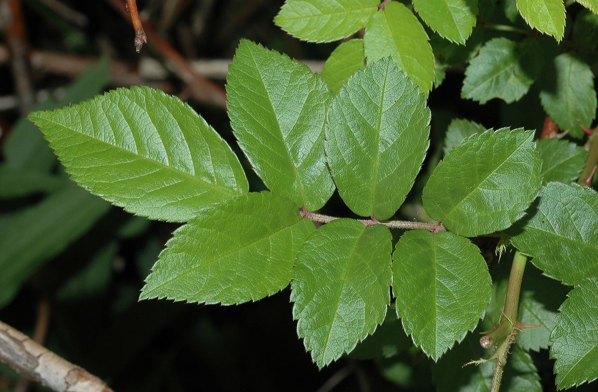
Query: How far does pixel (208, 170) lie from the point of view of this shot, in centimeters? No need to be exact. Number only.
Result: 14
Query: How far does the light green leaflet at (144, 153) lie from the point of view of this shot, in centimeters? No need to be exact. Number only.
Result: 14
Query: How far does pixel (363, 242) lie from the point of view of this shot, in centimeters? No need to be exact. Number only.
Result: 13
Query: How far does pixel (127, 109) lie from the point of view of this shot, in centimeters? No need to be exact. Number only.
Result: 14
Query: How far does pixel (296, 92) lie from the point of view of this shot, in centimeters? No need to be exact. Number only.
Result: 14
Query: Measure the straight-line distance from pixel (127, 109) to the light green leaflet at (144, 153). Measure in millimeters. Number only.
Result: 8
